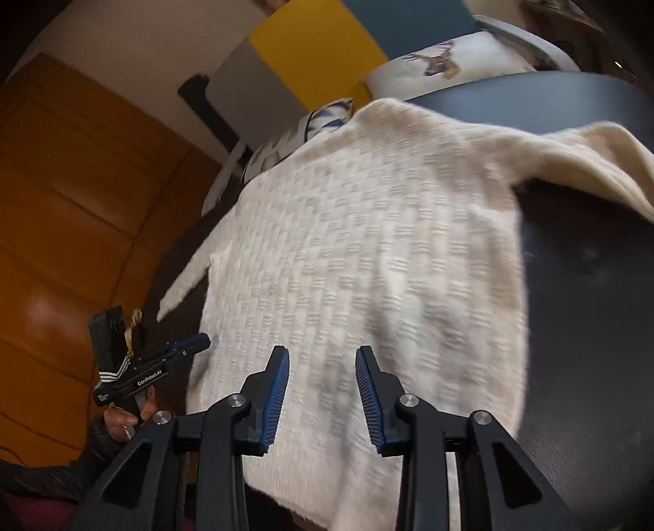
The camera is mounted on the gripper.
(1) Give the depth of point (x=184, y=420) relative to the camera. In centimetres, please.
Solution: 6.7 centimetres
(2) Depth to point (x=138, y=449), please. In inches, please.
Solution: 1.9 inches
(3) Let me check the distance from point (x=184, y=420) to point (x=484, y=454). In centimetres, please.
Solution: 9.5 centimetres
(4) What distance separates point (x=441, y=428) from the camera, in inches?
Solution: 2.4 inches
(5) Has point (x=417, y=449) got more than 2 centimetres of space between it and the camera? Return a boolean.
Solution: True
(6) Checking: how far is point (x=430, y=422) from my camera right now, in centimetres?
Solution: 6.3 centimetres
